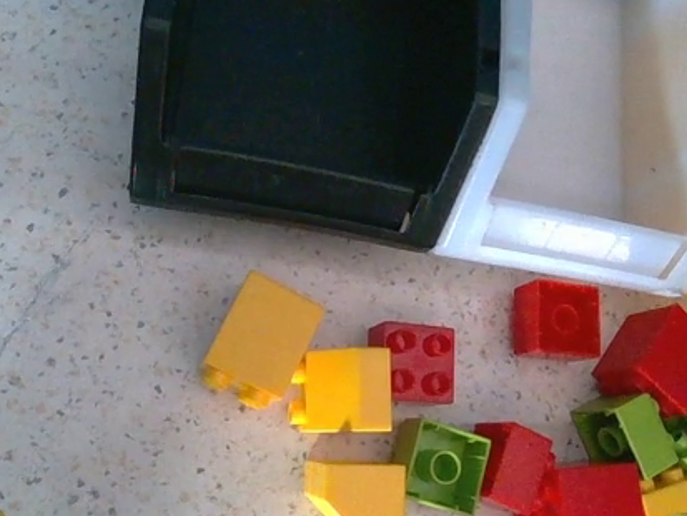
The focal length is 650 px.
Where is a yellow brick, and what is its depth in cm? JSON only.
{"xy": [346, 383], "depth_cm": 24.4}
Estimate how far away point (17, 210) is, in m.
0.252
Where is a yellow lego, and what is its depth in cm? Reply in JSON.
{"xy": [261, 342], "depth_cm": 23.6}
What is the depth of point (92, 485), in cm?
24.1
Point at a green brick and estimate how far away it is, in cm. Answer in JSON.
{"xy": [443, 456], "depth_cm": 26.0}
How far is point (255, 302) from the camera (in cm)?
23.8
